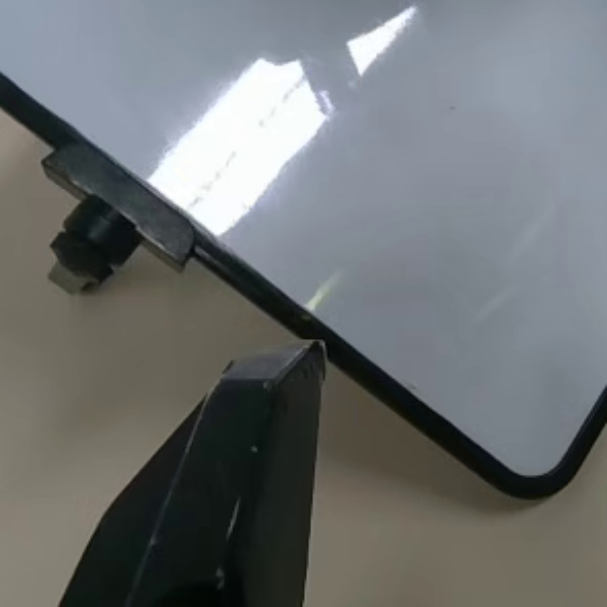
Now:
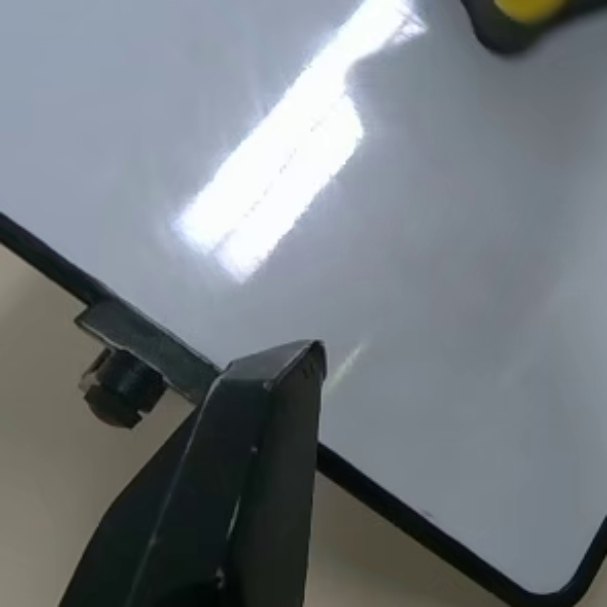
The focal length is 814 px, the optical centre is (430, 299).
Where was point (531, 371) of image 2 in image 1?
[524, 249]
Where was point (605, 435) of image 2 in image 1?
[599, 319]
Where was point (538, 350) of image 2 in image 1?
[531, 229]
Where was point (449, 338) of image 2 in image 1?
[440, 210]
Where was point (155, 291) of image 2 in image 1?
[131, 138]
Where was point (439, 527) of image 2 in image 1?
[424, 403]
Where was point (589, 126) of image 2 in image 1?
[591, 5]
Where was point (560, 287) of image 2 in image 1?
[557, 165]
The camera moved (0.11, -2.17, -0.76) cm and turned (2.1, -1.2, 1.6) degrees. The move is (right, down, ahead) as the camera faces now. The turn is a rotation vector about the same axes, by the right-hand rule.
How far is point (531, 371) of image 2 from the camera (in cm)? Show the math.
In image 1: (524, 249)
Lens distortion: small
Corrected for the turn = (524, 249) rotated by (-2.1, 1.2, -1.6) degrees = (540, 276)
Shift in y = 276 − 371 = -95 px
Pixels from centre = 276 − 299 = -23 px
Depth = (focal length × move down − pixels from centre × move ahead) / shift = (814 × (-2.17) − (-23) × (-0.76)) / (-95) = (-1766.38 − 17.48) / (-95) = -1783.86 / (-95) = 18.8 cm
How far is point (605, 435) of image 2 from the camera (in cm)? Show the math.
In image 1: (599, 319)
Lens distortion: small
Corrected for the turn = (599, 319) rotated by (-2.1, 1.2, -1.6) degrees = (618, 344)
Shift in y = 344 − 435 = -91 px
Pixels from centre = 344 − 299 = 45 px
Depth = (focal length × move down − pixels from centre × move ahead) / shift = (814 × (-2.17) − 45 × (-0.76)) / (-91) = (-1766.38 − (-34.2)) / (-91) = -1732.18 / (-91) = 19.0 cm
